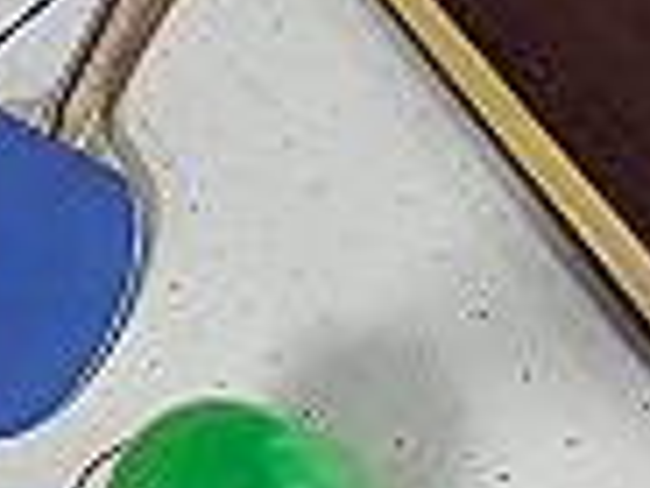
Along the camera's viewing axis, the point at (x=498, y=130) is 20.4 cm out.
From where the picture was taken, the point at (x=130, y=180) is about 24.5 cm away.
Looking through the camera, the point at (x=151, y=258) is about 24.5 cm away.
The depth gap between the point at (x=547, y=477) and the farther point at (x=229, y=265) is 4.3 cm.
Measured in 3D, the distance from the point at (x=229, y=265) to the point at (x=547, y=477) is 12.4 cm.
The distance between the lens and the point at (x=109, y=116) is 26.1 cm.
